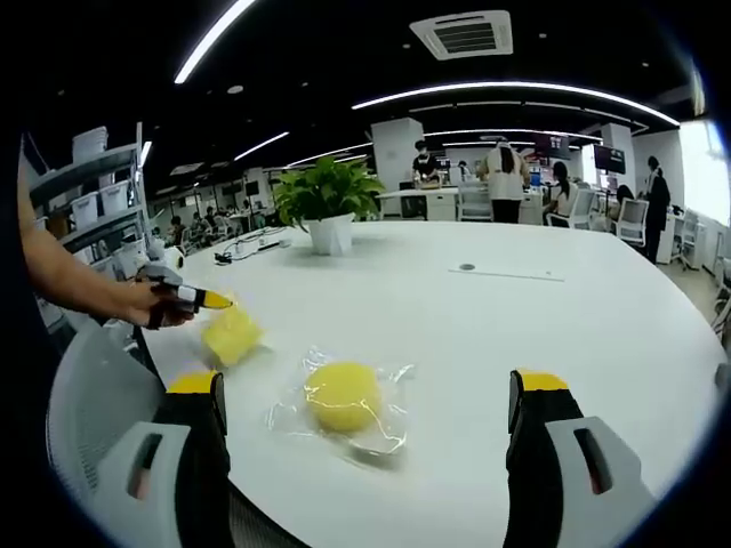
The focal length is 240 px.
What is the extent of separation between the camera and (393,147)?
5.05 metres

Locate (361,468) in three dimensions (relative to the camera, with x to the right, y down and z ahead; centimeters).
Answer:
(-0.5, 17.9, 16.2)

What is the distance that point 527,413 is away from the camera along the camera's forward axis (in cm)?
6.3

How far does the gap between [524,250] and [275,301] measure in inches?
27.73

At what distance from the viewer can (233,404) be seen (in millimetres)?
242

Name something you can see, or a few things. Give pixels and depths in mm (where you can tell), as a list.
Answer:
- white counter [515, 320]: 330 mm
- clear plastic bag [379, 419]
- yellow cube block [232, 333]: 329 mm
- round yellow silicone block [342, 396]: 208 mm
- potted plant [330, 204]: 730 mm

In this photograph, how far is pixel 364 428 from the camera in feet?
0.64

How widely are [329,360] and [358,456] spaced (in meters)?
0.16

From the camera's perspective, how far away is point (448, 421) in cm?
19.8

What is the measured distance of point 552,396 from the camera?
64 mm

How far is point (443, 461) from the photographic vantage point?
15.6 cm

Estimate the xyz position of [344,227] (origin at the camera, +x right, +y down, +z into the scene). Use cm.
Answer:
(-7.5, -13.9, 78.3)

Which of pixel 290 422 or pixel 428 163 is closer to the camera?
pixel 290 422

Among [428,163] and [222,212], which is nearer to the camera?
[428,163]

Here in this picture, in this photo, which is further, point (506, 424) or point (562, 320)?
point (562, 320)

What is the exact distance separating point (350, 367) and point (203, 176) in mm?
6925

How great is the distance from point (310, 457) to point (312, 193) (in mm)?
679

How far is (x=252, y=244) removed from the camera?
122.9 centimetres
